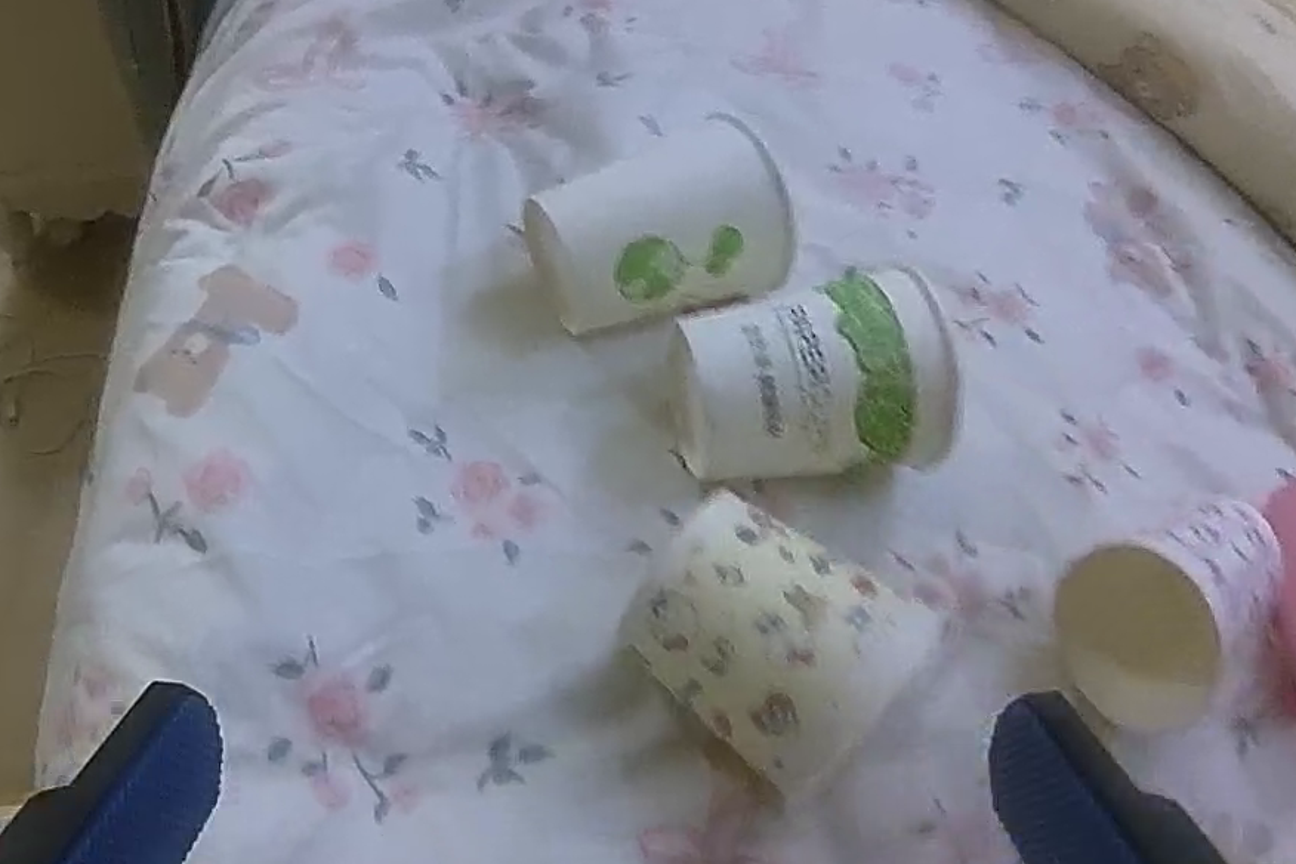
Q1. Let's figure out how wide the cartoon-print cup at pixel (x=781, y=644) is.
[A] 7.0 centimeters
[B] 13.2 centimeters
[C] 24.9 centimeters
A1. [A] 7.0 centimeters

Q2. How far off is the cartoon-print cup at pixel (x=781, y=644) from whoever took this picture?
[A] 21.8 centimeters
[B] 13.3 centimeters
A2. [A] 21.8 centimeters

